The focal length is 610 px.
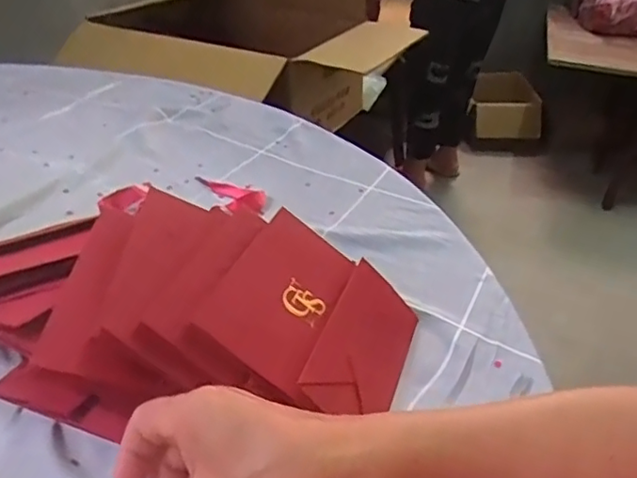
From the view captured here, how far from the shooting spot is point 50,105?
0.903m

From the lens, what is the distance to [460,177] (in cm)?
288.4

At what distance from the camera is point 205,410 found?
306mm

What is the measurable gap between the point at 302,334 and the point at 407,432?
12.1 cm

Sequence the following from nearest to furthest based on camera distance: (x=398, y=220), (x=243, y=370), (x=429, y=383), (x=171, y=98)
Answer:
(x=243, y=370), (x=429, y=383), (x=398, y=220), (x=171, y=98)

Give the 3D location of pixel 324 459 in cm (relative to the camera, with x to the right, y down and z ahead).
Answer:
(0.3, 10.2, 28.2)

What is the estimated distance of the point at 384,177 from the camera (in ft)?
2.308

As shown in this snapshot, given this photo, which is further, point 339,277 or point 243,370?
point 339,277

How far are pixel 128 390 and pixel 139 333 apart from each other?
0.038 metres

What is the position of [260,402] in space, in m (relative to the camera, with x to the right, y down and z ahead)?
(-0.029, 0.082, 0.308)

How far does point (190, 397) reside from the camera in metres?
0.314

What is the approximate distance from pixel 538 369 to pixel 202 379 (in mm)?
239

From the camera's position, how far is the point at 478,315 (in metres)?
0.487

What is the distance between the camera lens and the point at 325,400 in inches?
14.31

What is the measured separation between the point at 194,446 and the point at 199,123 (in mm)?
614

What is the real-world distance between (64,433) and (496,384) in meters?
0.289

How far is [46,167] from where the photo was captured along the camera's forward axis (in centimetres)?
73.1

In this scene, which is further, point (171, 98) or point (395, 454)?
point (171, 98)

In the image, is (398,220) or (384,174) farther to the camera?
(384,174)

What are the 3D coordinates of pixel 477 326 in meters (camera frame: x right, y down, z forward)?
(0.128, 0.070, 0.478)

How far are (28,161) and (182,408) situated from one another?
532 mm

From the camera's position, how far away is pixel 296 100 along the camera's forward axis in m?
1.584

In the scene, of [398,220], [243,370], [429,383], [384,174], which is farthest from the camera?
[384,174]
